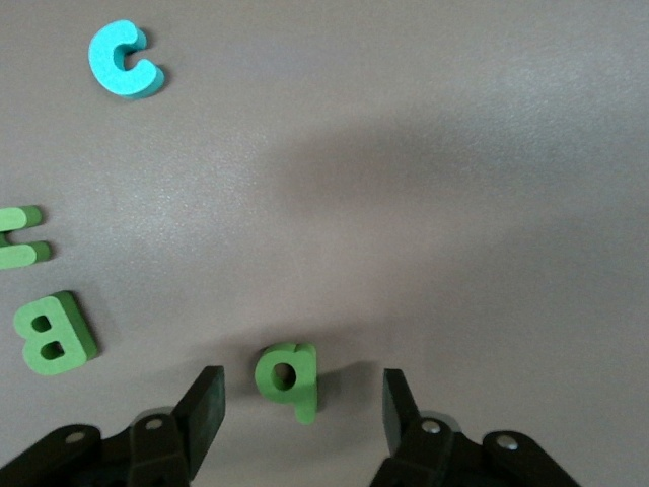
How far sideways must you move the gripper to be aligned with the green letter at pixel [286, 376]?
0.7 cm left
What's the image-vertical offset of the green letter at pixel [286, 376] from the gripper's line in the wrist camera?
0.7 cm up
